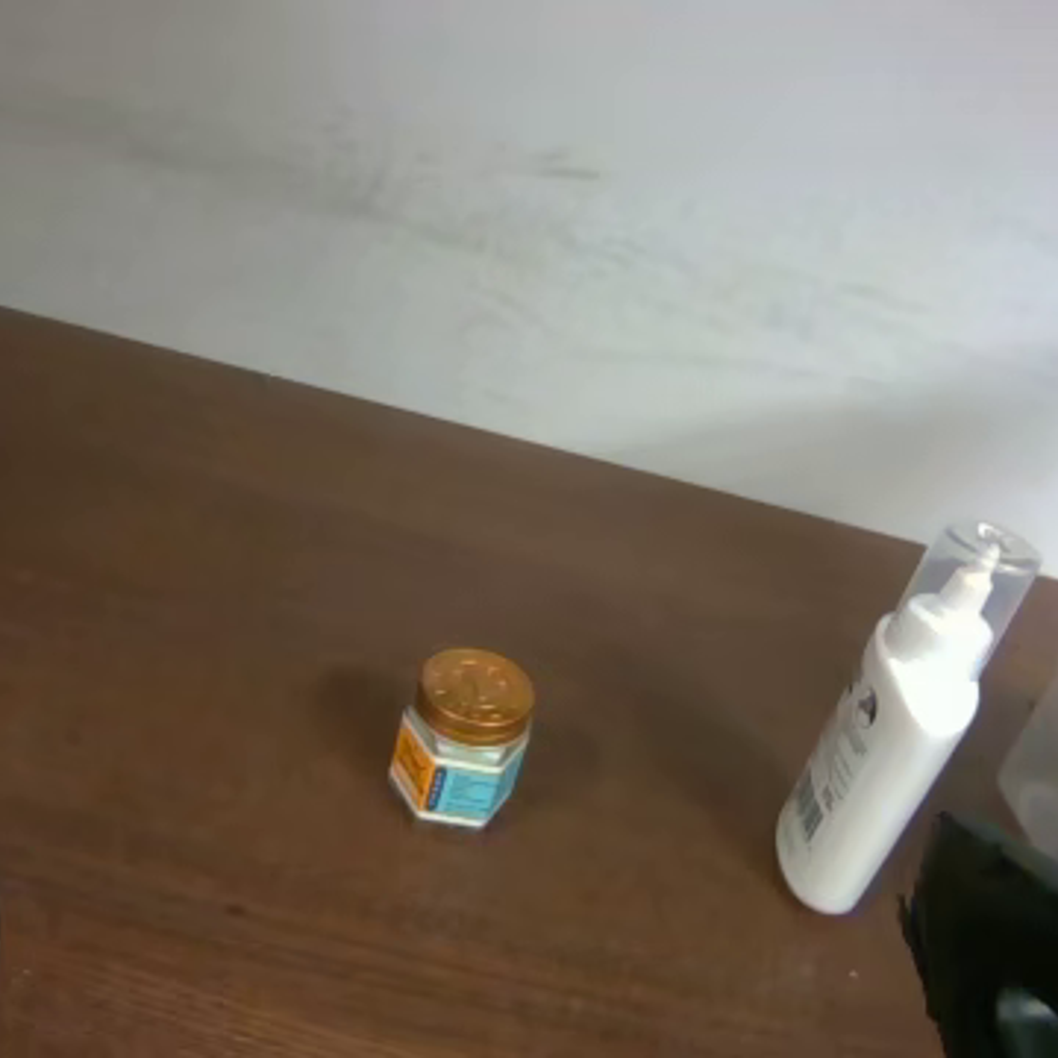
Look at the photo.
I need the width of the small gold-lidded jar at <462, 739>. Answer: about 1.6 inches
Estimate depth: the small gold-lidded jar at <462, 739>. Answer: about 12.2 inches
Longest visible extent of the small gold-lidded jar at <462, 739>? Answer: about 2.3 inches
